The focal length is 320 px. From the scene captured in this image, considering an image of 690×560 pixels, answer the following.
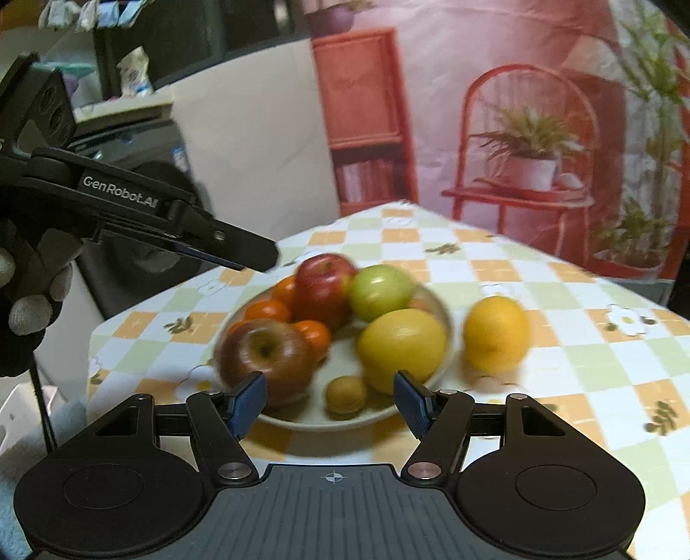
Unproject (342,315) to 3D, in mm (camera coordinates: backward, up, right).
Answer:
(-263, -12, 10)

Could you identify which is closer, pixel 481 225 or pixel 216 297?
pixel 216 297

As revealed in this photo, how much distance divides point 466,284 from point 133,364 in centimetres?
37.0

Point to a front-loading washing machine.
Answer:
(142, 241)

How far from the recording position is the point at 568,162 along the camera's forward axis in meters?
0.61

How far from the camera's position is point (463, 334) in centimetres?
21.9

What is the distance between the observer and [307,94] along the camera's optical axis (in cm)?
92.8

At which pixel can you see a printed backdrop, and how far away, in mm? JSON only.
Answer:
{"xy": [495, 107], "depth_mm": 599}

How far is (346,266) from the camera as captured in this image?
0.27 metres

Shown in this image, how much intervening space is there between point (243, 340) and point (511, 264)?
0.33 m

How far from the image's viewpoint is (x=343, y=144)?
73.7cm

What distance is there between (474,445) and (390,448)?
0.175ft

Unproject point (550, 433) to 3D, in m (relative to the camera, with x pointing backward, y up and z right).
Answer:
(-0.065, -0.035, 0.058)

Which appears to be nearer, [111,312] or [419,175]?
[419,175]

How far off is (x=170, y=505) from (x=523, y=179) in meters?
0.90

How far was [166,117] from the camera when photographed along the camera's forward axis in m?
1.02

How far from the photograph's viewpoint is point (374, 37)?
56.2 centimetres

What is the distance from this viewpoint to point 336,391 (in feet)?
0.67

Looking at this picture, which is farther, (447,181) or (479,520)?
(447,181)
